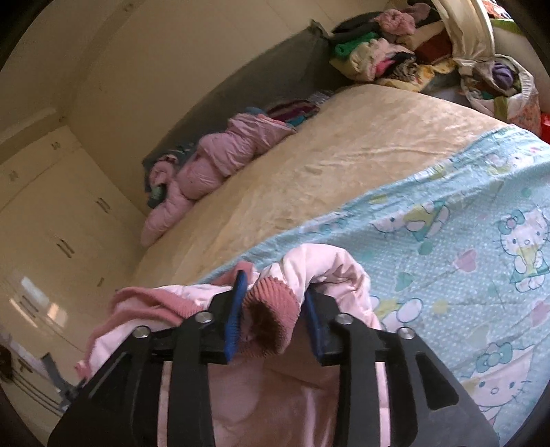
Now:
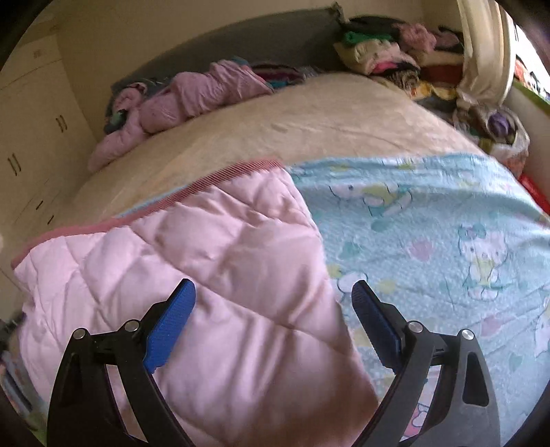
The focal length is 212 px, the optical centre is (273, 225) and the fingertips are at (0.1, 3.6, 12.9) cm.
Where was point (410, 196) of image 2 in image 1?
[447, 209]
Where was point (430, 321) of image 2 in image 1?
[483, 328]
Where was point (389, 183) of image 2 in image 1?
[425, 202]
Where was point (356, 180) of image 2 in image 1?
[396, 208]
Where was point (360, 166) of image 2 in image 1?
[396, 190]
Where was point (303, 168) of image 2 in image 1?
[346, 210]
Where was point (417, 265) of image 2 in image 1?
[465, 277]
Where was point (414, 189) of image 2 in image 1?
[449, 201]
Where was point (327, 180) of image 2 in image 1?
[370, 216]
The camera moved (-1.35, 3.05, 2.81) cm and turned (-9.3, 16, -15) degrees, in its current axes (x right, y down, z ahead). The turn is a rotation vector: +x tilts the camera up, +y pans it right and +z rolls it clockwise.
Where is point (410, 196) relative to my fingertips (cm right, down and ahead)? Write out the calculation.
Match in image 1: (447, 209)
Lens distortion: too large to triangulate
Depth by eye ≈ 23.7 cm
Right of the camera ≈ 18.2 cm
Down from the camera ≈ -3.8 cm
From the fingertips = (right, down, depth) - fingertips = (18.2, -3.8, 23.7) - (0.1, 3.6, 12.9) = (18.1, -7.4, 10.8) cm
Between the fingers? no
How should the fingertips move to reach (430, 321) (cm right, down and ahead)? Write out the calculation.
Match in image 1: (483, 328)
Lens distortion: too large to triangulate
Depth by eye ≈ 14.2 cm
Right of the camera ≈ 14.7 cm
Down from the camera ≈ 9.0 cm
From the fingertips = (right, down, depth) - fingertips = (14.7, 9.0, 14.2) - (0.1, 3.6, 12.9) = (14.6, 5.4, 1.3) cm
Between the fingers? no
